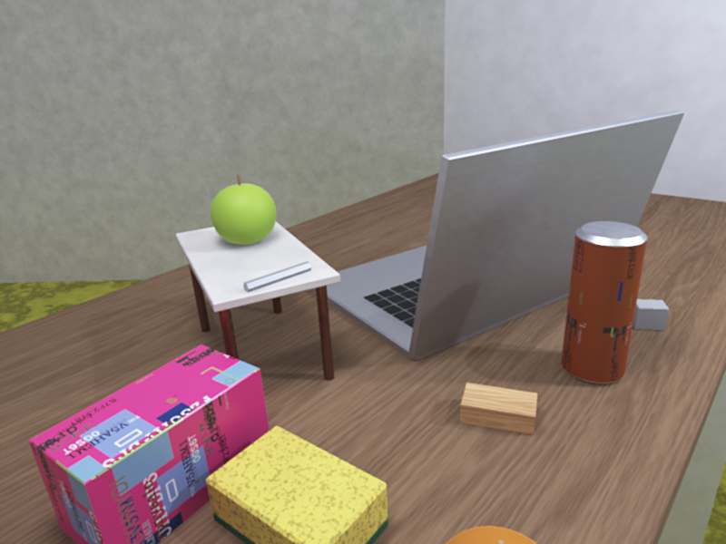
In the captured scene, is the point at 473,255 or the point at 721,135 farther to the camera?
the point at 721,135

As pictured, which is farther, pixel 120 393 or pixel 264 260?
pixel 264 260

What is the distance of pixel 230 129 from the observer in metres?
2.807

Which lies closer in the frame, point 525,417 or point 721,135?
point 525,417

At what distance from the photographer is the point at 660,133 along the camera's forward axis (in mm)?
544

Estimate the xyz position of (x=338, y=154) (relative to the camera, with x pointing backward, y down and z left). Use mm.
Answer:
(-2827, -623, 132)

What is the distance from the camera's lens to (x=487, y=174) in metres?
0.426

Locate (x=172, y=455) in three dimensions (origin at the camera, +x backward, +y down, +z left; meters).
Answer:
(-0.330, 0.114, 0.118)

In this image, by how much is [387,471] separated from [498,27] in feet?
3.208

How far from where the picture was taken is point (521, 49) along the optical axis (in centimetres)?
106.3

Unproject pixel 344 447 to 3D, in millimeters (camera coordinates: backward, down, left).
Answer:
(-406, 134, 14)

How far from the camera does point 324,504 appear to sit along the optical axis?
311mm

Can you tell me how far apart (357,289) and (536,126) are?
0.664 metres

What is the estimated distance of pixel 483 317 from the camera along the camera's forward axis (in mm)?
536

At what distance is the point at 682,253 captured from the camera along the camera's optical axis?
2.370 feet

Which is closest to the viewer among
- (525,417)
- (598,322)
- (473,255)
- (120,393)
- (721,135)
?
(120,393)

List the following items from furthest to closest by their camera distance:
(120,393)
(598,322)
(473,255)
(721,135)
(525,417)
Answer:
(721,135)
(473,255)
(598,322)
(525,417)
(120,393)

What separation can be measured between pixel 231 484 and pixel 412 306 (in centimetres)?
30.9

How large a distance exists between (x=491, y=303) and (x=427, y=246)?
0.421 feet

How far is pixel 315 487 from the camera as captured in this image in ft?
1.063

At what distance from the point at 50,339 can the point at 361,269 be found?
0.368 metres

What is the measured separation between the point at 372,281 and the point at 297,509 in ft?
1.231

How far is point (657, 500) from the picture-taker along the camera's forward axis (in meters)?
0.346
